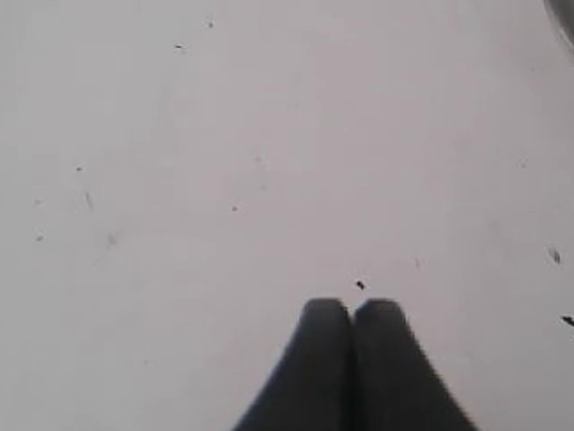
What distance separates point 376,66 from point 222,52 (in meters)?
0.054

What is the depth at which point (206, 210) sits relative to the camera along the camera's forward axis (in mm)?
267

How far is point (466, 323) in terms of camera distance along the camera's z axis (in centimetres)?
24.4

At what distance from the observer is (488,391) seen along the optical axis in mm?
233

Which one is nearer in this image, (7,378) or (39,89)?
(7,378)

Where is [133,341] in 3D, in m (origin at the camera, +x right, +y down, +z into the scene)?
(-0.041, 0.034, 0.244)

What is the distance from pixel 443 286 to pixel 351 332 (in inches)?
5.90

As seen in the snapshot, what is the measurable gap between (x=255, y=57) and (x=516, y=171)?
0.321 feet

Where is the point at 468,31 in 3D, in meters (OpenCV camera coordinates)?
(0.066, -0.067, 0.309)

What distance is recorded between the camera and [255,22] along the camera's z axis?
313 millimetres

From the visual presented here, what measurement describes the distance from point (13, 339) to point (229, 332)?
0.057 meters

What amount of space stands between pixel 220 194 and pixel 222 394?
0.207 ft

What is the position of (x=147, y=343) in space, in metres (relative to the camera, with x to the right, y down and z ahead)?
(-0.037, 0.034, 0.244)

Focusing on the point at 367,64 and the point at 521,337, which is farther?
the point at 367,64

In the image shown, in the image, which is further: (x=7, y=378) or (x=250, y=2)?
(x=250, y=2)

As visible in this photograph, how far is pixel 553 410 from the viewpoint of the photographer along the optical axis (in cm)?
22.9

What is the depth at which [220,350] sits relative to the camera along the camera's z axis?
24.3cm

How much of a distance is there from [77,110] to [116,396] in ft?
0.327

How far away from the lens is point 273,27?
1.020ft

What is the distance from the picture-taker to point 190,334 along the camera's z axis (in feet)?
0.805

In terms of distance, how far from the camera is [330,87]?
294mm
